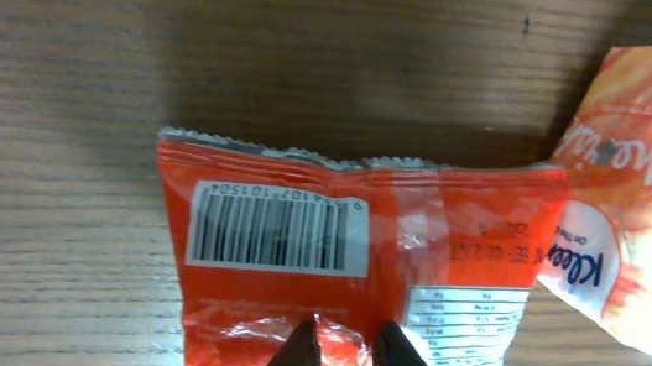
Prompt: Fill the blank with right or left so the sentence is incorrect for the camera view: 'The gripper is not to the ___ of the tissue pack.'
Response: left

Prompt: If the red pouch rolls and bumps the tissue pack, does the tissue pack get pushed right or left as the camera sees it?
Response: right

